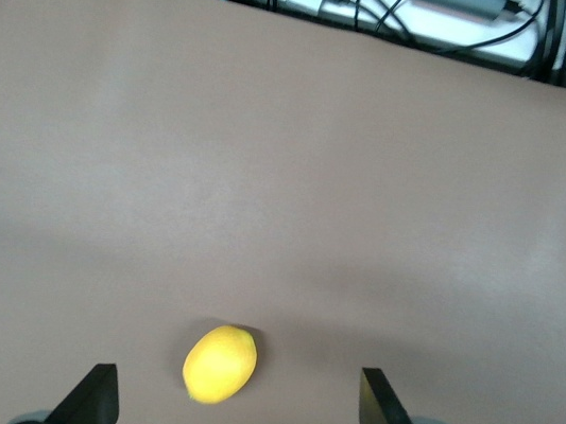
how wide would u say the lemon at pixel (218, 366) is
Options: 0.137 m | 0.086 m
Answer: 0.086 m
